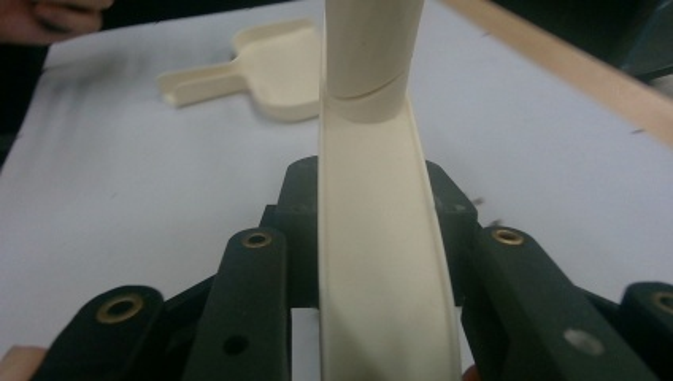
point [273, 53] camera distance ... 38.6 cm.
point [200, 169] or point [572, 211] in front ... Point [572, 211].
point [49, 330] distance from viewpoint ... 18.5 cm.
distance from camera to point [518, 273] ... 6.3 cm.
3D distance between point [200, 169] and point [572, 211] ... 26.7 cm.
